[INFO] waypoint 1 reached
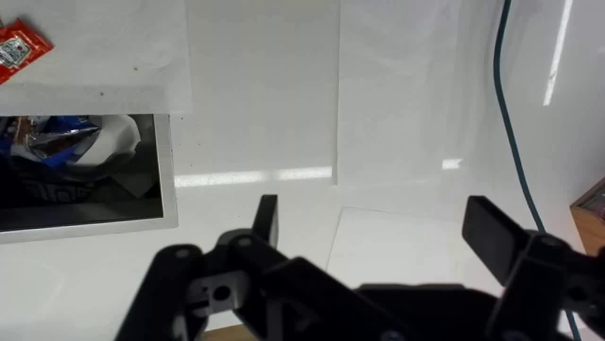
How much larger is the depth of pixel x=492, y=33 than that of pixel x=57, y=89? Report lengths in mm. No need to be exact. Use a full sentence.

With pixel x=57, y=89 set to zero depth, pixel x=492, y=33 sits at 126 millimeters.

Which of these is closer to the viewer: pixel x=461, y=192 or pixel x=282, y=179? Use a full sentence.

Of pixel x=282, y=179 and pixel x=461, y=192, the one nearer the lens is pixel x=282, y=179.

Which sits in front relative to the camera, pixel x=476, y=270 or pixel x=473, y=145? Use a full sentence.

Weighing pixel x=476, y=270 against pixel x=473, y=145 for camera distance, the nearer is pixel x=473, y=145.

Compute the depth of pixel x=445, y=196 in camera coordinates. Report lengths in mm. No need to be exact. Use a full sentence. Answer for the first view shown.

Along the camera's viewing axis, pixel x=445, y=196 is 589 millimeters out.

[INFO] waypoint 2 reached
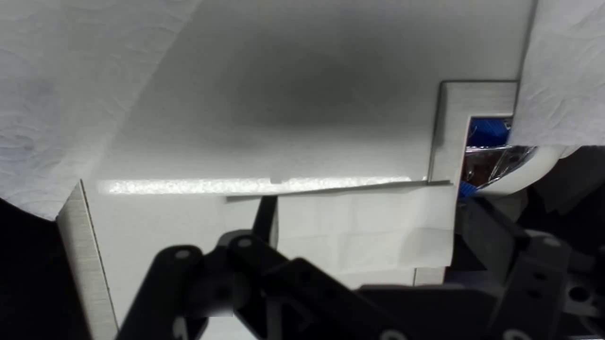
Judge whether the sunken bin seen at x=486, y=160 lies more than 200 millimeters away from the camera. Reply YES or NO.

YES

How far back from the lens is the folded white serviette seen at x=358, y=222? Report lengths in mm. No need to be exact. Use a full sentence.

In this image, the depth of the folded white serviette seen at x=358, y=222 is roughly 196 millimeters.

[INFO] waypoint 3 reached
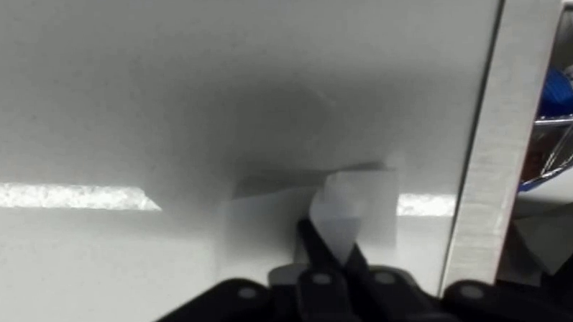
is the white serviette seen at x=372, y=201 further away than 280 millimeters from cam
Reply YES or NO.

NO

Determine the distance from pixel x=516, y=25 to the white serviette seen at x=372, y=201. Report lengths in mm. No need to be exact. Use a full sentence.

Measured point to point, pixel x=516, y=25 and the white serviette seen at x=372, y=201 are 64 millimeters apart.

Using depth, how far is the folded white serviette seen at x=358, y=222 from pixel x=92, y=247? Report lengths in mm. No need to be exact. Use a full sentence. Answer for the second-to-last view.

The actual distance between the folded white serviette seen at x=358, y=222 and pixel x=92, y=247 is close to 150 millimeters.

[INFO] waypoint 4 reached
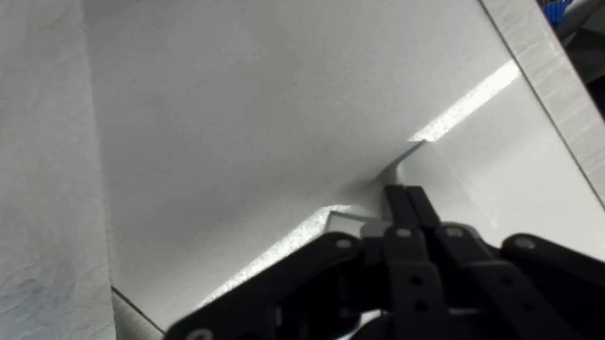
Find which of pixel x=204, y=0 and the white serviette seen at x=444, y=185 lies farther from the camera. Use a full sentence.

For pixel x=204, y=0 versus the white serviette seen at x=444, y=185, the deeper object is the white serviette seen at x=444, y=185.

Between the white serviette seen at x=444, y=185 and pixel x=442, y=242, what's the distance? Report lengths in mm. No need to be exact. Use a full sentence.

Going straight from the white serviette seen at x=444, y=185 to pixel x=442, y=242 covers 61 millimeters.

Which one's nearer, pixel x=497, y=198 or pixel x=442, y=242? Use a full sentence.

Looking at pixel x=497, y=198 and pixel x=442, y=242, the camera sits closer to pixel x=442, y=242.

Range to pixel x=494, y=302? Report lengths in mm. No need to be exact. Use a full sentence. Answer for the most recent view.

Pixel x=494, y=302 is at a depth of 88 millimeters.

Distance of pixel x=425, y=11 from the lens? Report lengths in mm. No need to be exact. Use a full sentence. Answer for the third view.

The camera sees pixel x=425, y=11 at a depth of 156 millimeters.

